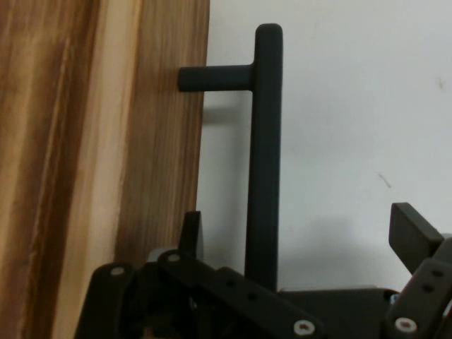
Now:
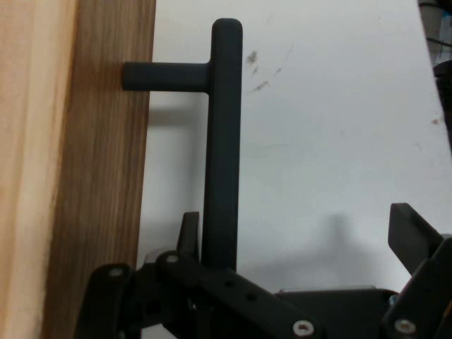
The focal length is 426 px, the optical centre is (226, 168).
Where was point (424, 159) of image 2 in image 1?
out of view
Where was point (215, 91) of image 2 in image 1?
moved
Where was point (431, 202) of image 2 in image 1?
out of view
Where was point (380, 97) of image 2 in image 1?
out of view
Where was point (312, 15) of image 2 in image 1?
out of view
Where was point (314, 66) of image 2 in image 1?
out of view
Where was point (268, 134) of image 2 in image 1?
out of view
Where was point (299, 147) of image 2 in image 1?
out of view
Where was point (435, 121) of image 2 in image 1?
out of view
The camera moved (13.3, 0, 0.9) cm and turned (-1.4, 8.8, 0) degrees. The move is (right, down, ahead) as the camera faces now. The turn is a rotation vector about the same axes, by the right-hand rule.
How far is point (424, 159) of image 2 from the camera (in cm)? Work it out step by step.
Match in image 1: out of view, so can't triangulate
Depth ≈ 24.6 cm
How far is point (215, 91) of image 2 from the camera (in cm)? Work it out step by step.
Match in image 1: it moved, so can't triangulate
Depth ≈ 18.2 cm
